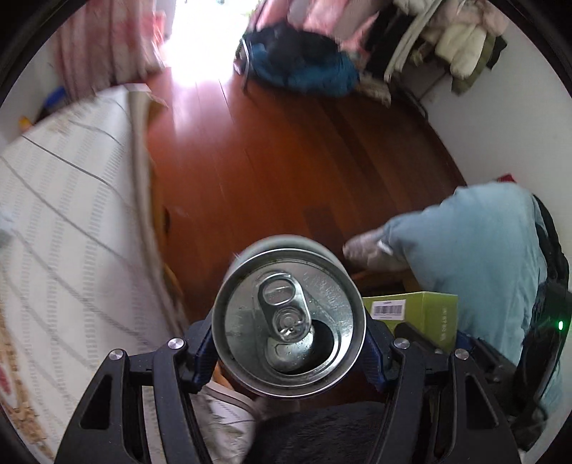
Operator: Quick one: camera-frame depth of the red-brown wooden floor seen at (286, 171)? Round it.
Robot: 30 in
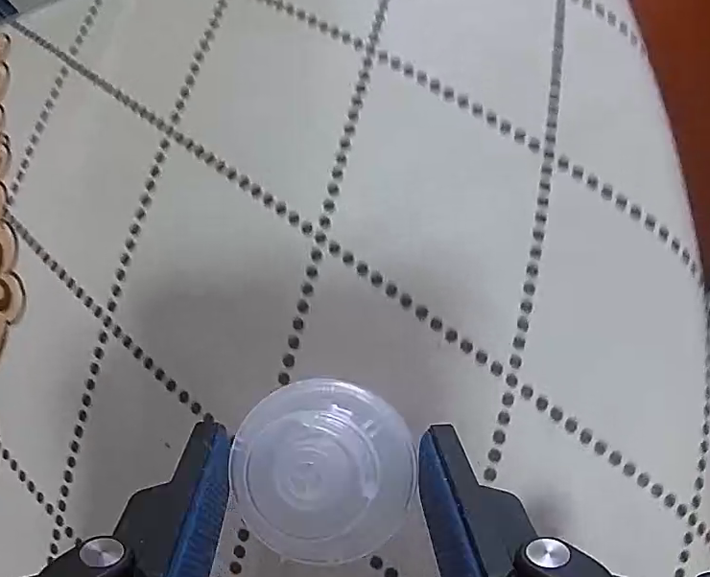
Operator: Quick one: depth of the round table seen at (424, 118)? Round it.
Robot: 6 in
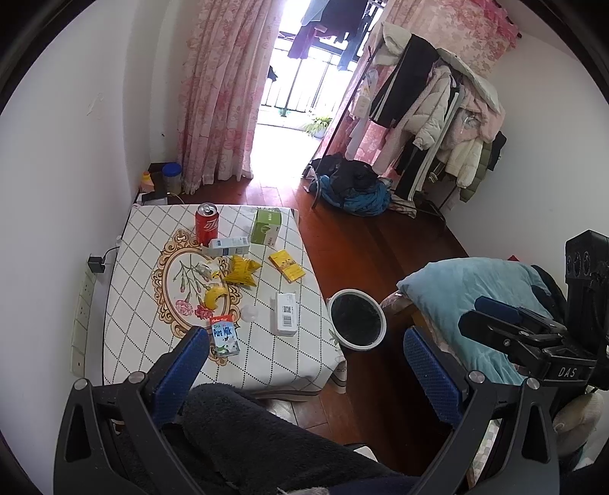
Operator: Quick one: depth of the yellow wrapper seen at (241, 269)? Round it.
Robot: 21 in
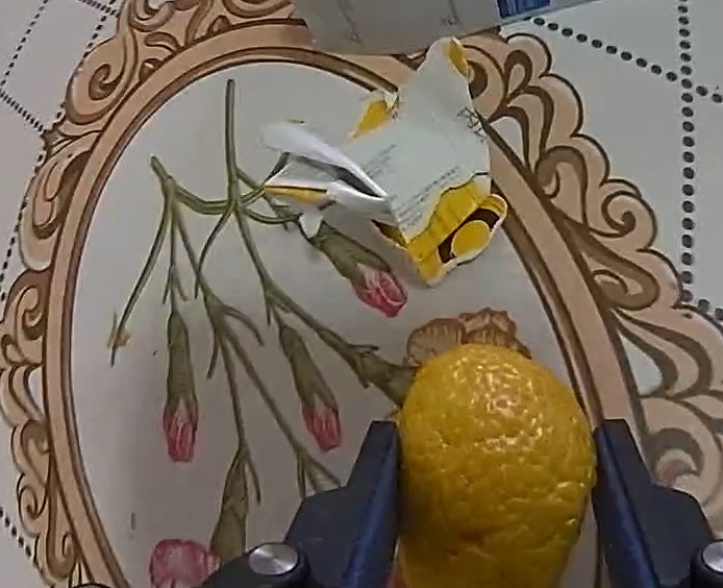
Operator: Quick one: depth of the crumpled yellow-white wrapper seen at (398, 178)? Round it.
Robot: 7 in
